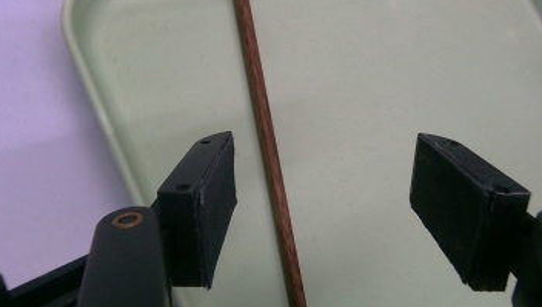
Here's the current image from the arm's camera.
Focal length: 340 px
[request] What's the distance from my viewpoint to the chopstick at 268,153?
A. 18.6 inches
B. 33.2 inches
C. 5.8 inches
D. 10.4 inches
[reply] C. 5.8 inches
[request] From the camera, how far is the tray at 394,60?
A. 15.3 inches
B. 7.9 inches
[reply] B. 7.9 inches
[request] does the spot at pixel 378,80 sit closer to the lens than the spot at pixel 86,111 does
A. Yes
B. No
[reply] B. No
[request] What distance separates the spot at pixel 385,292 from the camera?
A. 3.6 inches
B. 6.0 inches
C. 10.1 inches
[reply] B. 6.0 inches
